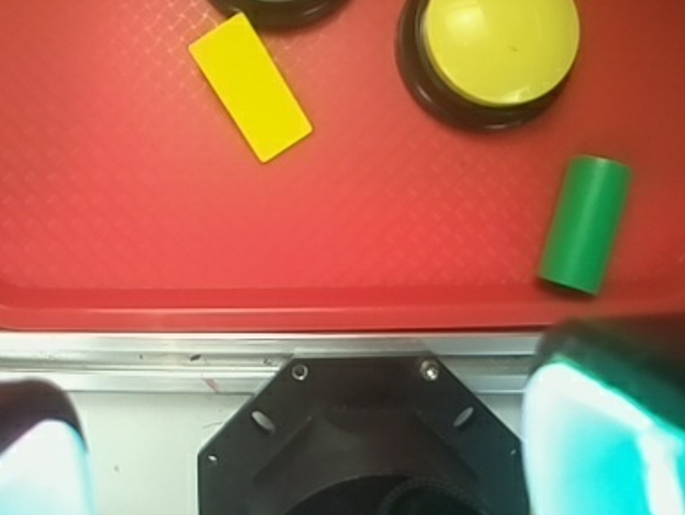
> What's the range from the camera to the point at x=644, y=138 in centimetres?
29.6 centimetres.
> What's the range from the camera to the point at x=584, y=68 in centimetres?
29.1 centimetres.
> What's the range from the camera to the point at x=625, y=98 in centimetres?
29.4 centimetres.
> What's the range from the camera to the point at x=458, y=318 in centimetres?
28.1 centimetres.
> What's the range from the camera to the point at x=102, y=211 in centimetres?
27.8 centimetres.
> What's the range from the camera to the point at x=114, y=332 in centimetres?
27.6 centimetres.
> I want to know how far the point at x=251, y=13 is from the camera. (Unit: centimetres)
26.5 centimetres.
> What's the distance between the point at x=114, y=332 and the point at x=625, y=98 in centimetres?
27.8 centimetres.
